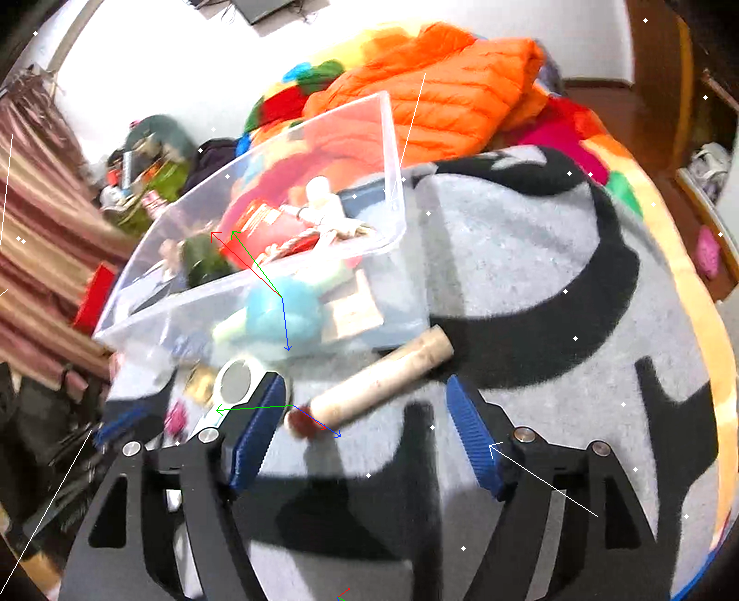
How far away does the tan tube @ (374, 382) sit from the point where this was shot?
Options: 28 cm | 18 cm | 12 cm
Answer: 12 cm
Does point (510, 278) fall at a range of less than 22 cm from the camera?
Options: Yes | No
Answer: Yes
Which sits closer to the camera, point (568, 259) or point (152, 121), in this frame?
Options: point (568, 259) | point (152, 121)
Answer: point (568, 259)
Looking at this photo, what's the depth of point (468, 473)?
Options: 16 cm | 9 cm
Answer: 9 cm
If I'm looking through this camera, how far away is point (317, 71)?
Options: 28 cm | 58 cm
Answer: 58 cm
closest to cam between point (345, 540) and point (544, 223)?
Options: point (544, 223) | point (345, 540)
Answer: point (345, 540)
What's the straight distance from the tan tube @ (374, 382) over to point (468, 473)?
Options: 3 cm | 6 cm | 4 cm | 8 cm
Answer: 6 cm
